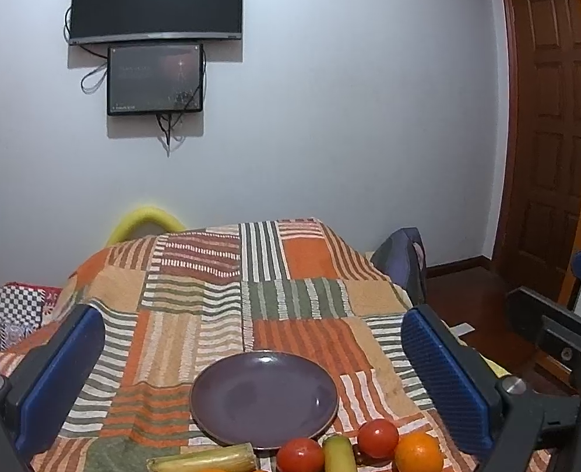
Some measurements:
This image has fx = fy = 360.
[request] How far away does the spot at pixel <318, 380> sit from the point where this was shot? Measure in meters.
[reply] 0.477 meters.
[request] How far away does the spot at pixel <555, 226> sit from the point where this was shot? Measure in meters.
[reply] 1.660 meters.
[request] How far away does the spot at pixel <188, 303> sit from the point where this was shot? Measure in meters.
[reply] 0.656 meters.
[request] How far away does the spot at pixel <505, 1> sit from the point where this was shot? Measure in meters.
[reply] 1.630 meters.
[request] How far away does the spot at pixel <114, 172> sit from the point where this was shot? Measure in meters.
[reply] 1.366 meters.
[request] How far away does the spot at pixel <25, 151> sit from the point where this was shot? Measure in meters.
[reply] 1.193 meters.
